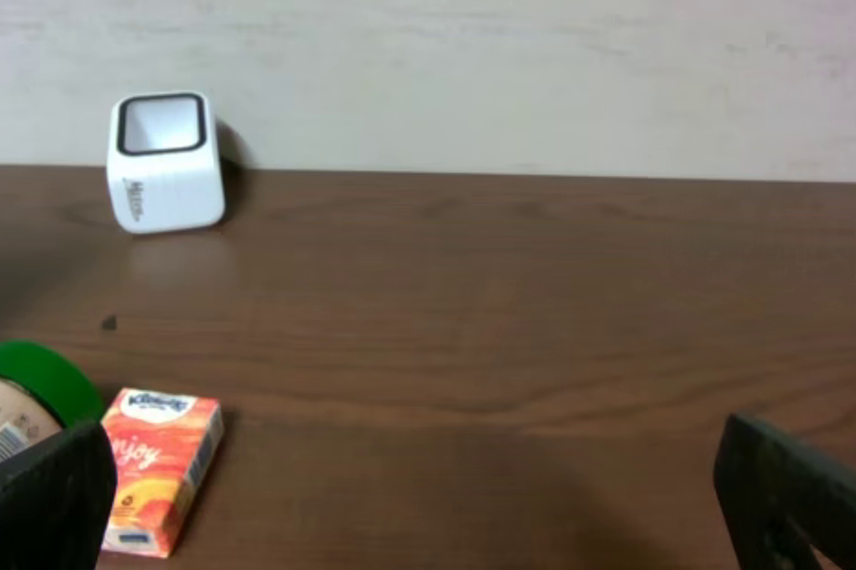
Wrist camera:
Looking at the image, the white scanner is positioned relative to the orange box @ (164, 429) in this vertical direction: up.
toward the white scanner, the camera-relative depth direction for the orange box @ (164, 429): farther
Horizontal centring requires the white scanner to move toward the right.
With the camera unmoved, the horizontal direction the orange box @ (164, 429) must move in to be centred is right.
